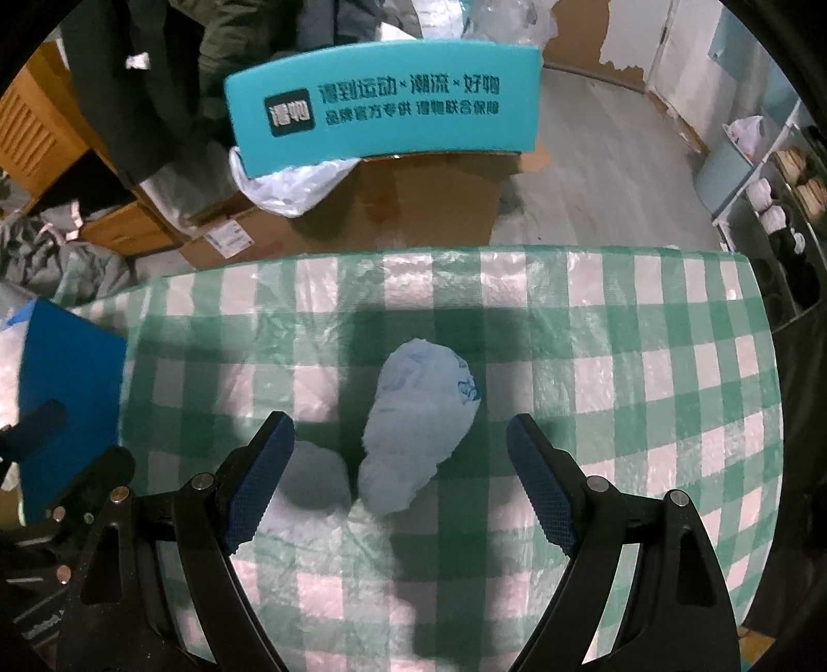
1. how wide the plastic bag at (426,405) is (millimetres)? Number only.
46
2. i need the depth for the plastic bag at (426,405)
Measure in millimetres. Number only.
148
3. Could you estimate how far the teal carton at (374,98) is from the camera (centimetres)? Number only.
26.0
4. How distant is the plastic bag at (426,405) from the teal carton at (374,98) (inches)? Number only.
11.7
